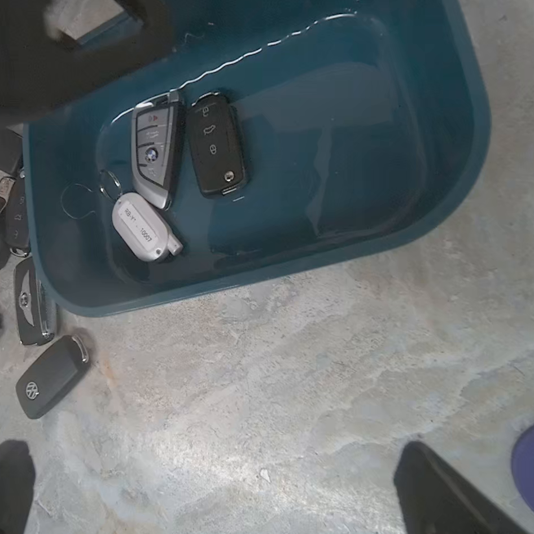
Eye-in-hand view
<question>Sweeping your eyes across from the left edge, would the silver-faced fob be seen before or after the midpoint?</question>
<answer>before</answer>
<question>In a horizontally flipped, selfie-style version of this photo, is the silver-faced fob on the left or right?</question>
<answer>right</answer>
<question>If you swept your eyes down from the top edge of the picture, which of the white tag seen at (143, 226) or the black car key seen at (217, 144) would you come to first?</question>
<answer>the black car key</answer>
